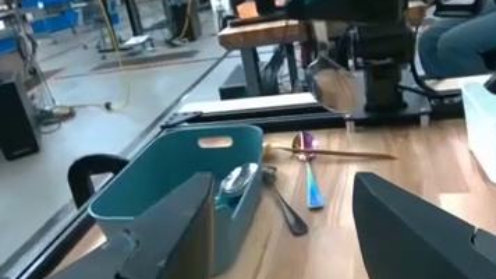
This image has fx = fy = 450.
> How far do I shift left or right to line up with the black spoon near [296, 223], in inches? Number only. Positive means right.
1.6
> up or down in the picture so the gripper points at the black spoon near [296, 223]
down
